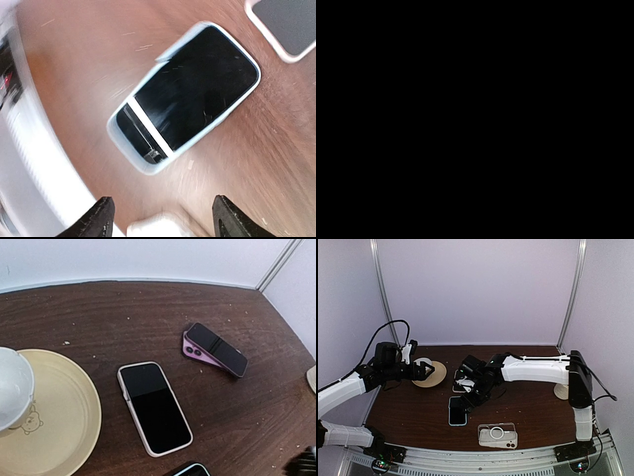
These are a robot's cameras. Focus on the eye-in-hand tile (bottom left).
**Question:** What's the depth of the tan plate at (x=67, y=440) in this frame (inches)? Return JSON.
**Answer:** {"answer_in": 10.8}

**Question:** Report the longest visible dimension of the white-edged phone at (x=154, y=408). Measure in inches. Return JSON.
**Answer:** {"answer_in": 6.0}

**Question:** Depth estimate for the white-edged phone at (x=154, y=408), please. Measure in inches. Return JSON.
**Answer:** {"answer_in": 13.3}

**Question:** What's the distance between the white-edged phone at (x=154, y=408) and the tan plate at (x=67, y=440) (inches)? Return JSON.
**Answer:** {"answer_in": 5.3}

